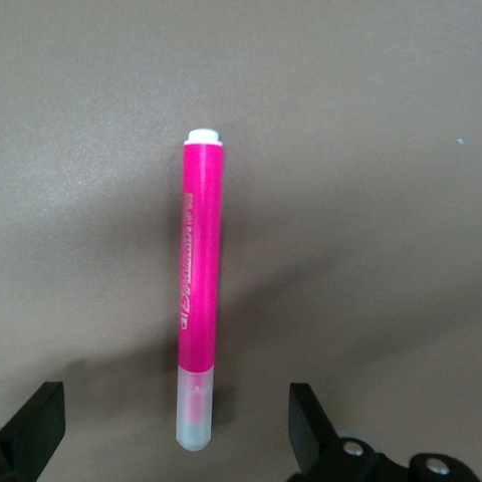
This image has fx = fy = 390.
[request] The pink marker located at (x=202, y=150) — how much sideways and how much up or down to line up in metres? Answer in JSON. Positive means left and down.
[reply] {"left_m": -0.010, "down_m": -0.099}
